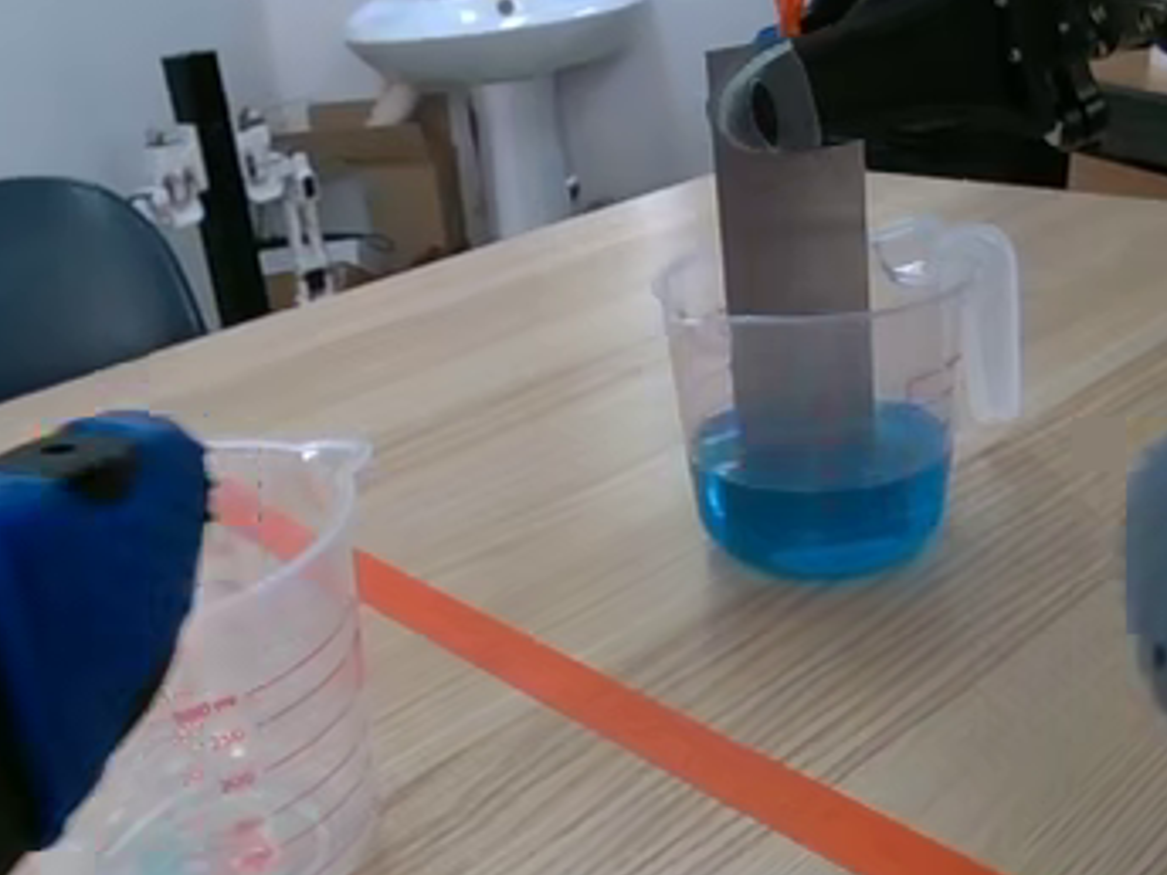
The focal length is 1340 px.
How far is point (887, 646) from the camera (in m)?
0.365
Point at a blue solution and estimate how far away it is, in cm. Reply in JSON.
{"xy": [843, 507], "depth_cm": 38.8}
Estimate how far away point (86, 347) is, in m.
0.746
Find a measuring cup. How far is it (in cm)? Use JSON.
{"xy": [819, 418], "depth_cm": 37.5}
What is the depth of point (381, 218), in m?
2.794
